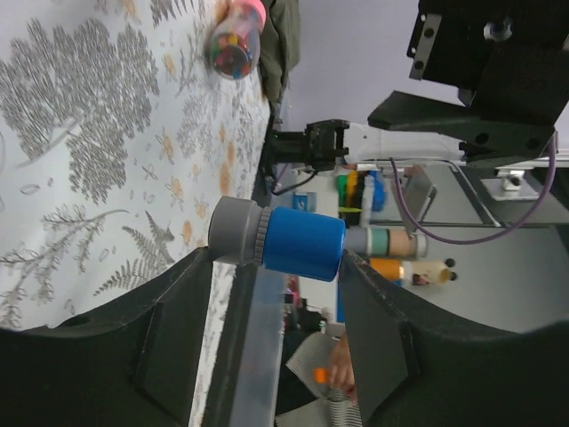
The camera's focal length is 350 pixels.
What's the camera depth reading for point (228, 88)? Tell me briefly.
About 41.0cm.
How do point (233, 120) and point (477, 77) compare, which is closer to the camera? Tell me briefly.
Point (477, 77).
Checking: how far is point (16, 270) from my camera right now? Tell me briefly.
It's 14.1cm away.
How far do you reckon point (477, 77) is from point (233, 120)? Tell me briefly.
Approximately 28.1cm.
